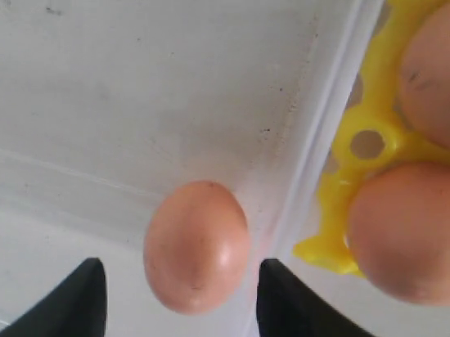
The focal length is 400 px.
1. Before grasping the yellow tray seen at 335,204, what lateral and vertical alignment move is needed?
Right: 5.0cm, up: 1.7cm.
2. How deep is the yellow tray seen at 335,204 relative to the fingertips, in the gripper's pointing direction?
2.2cm.
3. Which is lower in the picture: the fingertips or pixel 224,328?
Pixel 224,328.
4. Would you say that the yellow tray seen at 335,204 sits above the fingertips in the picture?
Yes.
